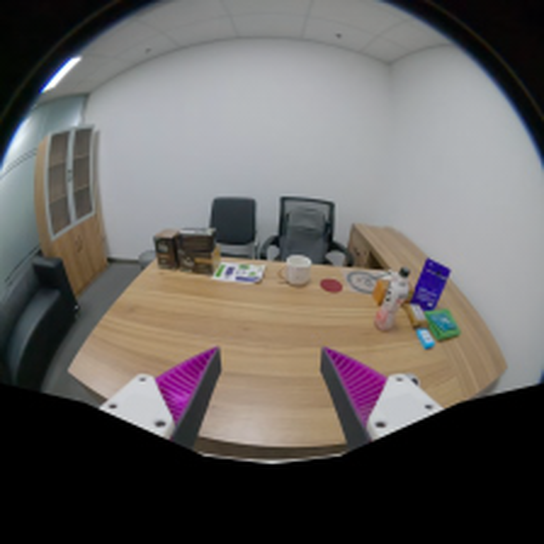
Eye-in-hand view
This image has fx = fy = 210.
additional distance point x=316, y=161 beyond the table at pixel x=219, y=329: 1.10m.
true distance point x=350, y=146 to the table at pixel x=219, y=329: 1.84m.
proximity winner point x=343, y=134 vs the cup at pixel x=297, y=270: The cup at pixel x=297, y=270.
